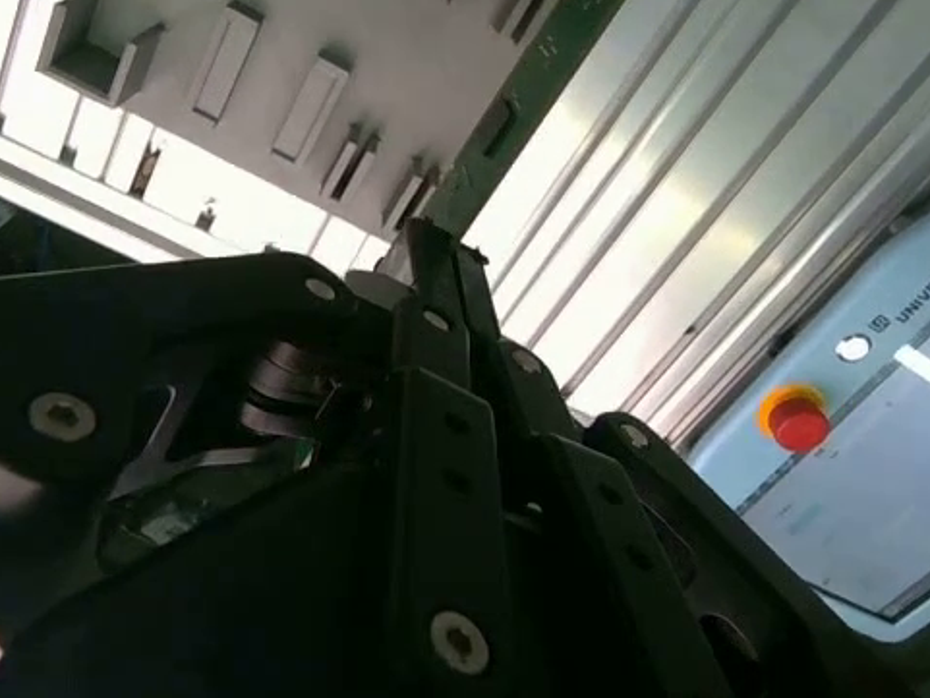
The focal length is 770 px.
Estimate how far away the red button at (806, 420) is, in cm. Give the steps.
True span ≈ 2.9 cm
Endpoints: (775, 439), (823, 410)
Span in the image = √((823 - 775)² + (439 - 410)²) = 56 px
Depth = focal length · true span / span in the image = 770 · 2.9 / 56 = 39.9 cm
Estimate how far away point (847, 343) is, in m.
0.409
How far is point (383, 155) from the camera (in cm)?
39.3
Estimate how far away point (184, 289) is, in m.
0.101
